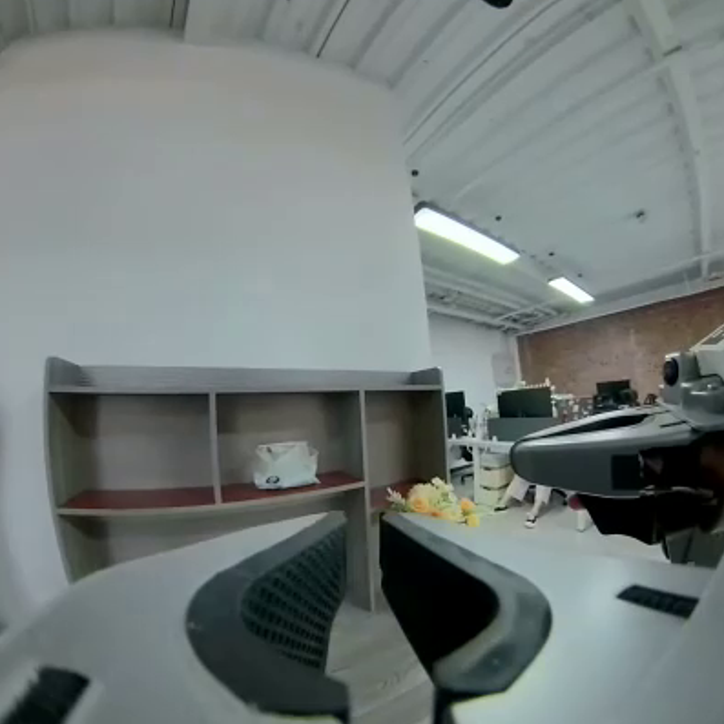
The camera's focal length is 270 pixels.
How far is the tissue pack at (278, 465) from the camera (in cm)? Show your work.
True size ≈ 13.3 cm
Opposite edges: (252, 465), (316, 465)
Size in pixels = 316 − 252 = 64 px
Distance = focal length × true size ÷ size in pixels = 270 × 13.3 ÷ 64 = 56.1 cm
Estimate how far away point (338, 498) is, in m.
0.679
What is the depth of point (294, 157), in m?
0.723
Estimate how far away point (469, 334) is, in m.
4.292
